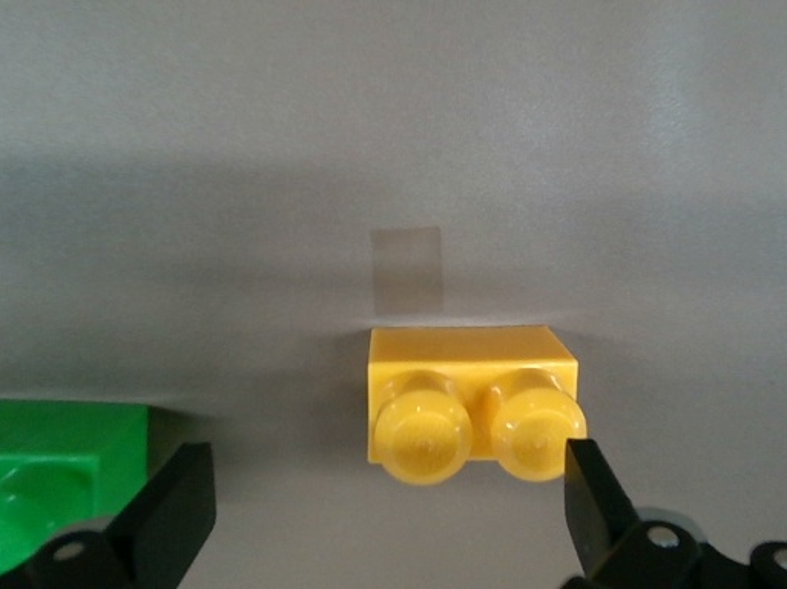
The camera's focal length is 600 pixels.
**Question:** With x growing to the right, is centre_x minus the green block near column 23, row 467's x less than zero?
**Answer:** No

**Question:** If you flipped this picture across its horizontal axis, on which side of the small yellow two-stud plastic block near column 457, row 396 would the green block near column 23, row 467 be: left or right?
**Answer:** Left

